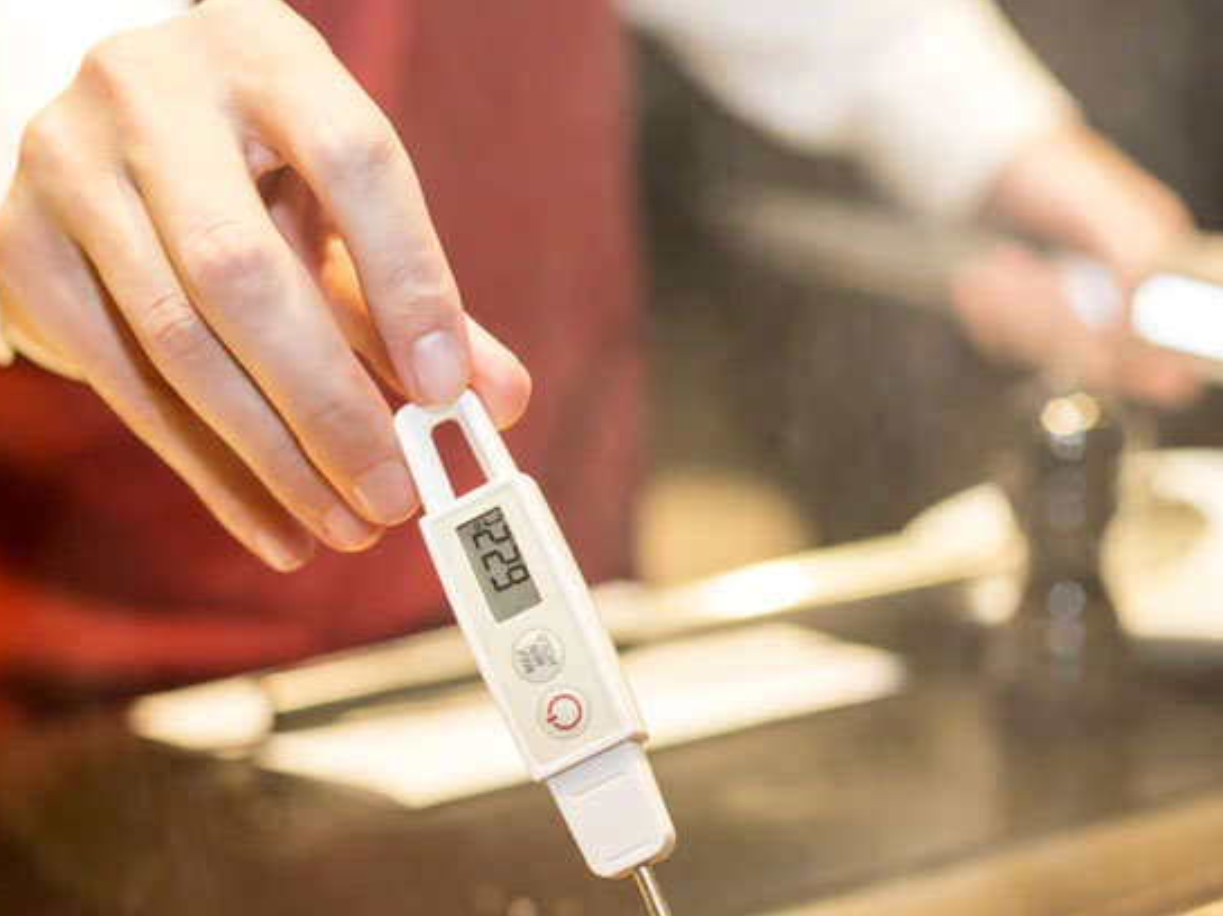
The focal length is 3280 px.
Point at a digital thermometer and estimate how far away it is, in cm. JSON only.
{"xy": [537, 640], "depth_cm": 63.2}
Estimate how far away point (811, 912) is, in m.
0.79
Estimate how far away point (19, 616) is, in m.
0.97
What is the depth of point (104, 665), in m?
0.97
